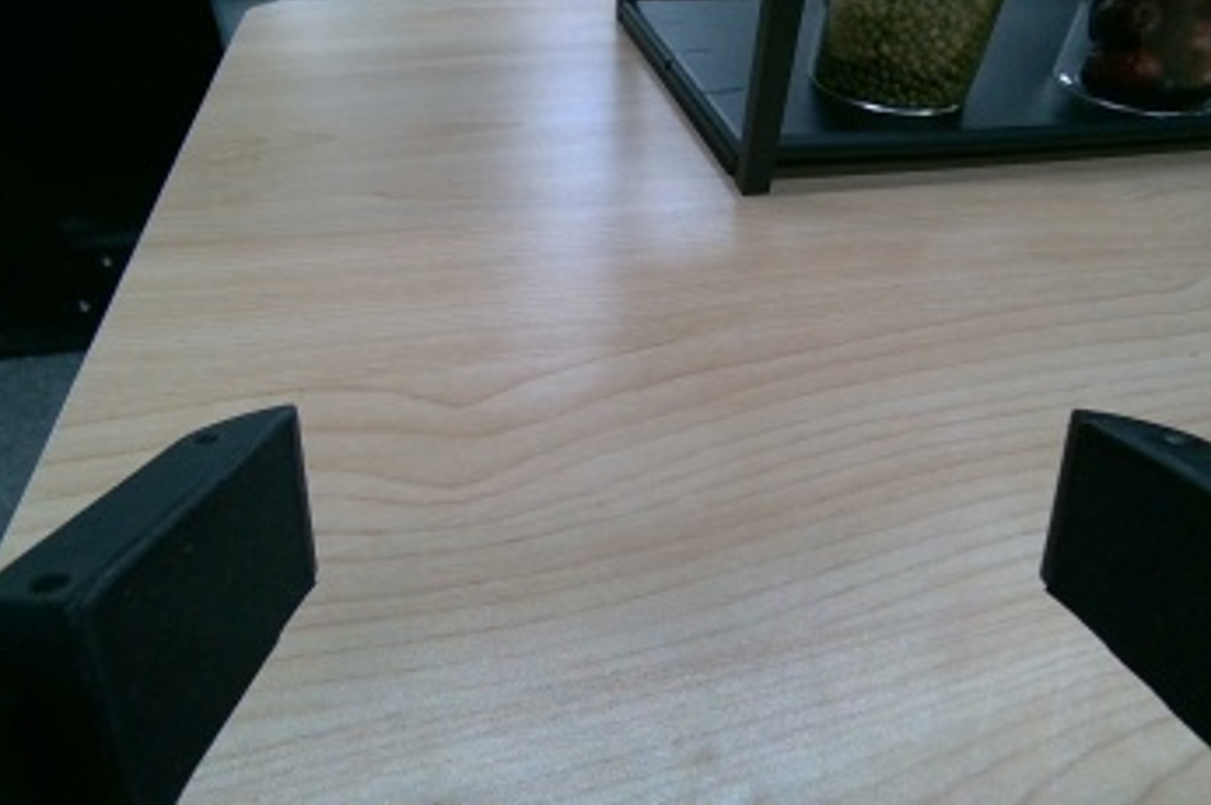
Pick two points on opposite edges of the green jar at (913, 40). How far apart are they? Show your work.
Actual span ≈ 6.0 cm
Opposite edges: (824, 40), (988, 40)
Apparent span = 988 − 824 = 164 px
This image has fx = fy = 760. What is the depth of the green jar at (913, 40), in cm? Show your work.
Depth = focal length × actual span ÷ apparent span = 760 × 6.0 ÷ 164 = 27.8 cm
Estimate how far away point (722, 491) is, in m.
0.163
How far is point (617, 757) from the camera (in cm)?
12.2
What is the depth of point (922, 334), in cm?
20.5
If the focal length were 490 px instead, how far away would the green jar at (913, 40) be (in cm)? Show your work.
Depth = focal length × actual span ÷ apparent span = 490 × 6.0 ÷ 164 = 17.9 cm
